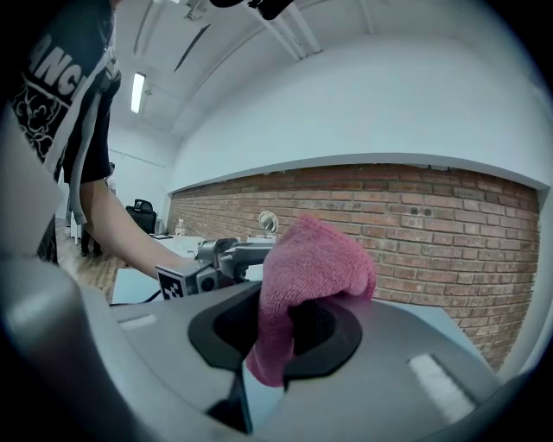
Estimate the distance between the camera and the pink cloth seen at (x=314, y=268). Roughly 80 mm
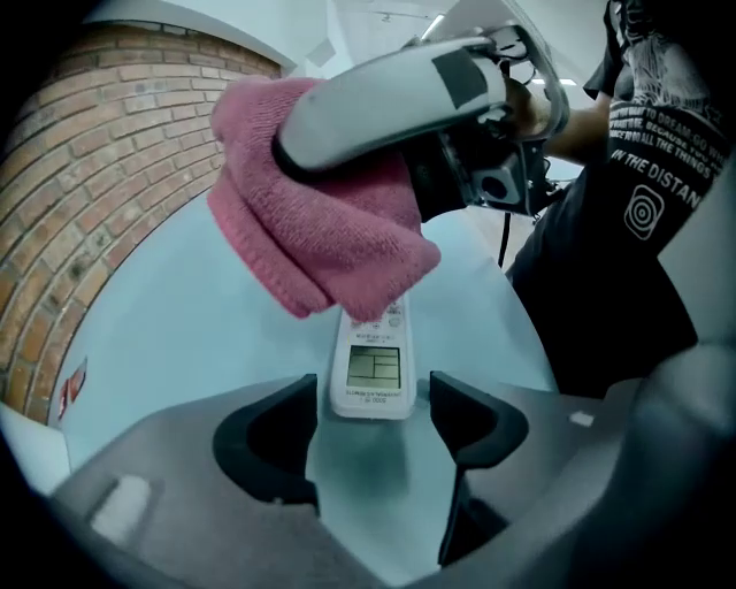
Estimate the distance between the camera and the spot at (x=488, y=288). Roughly 163 mm
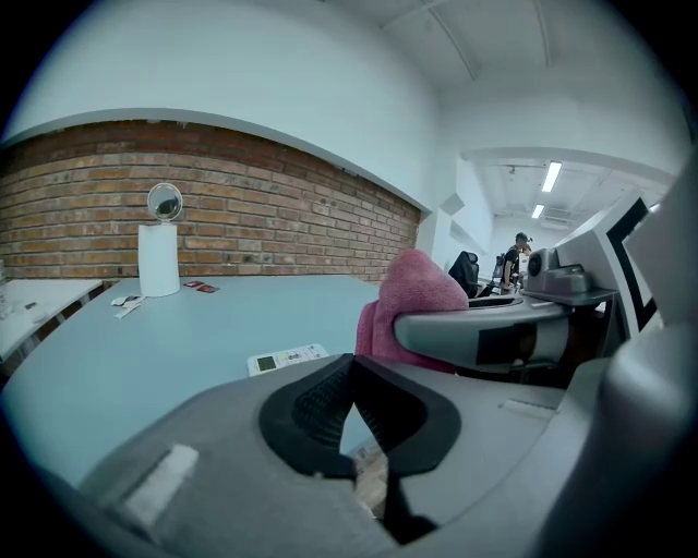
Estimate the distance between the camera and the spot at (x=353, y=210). Roughly 1050 mm
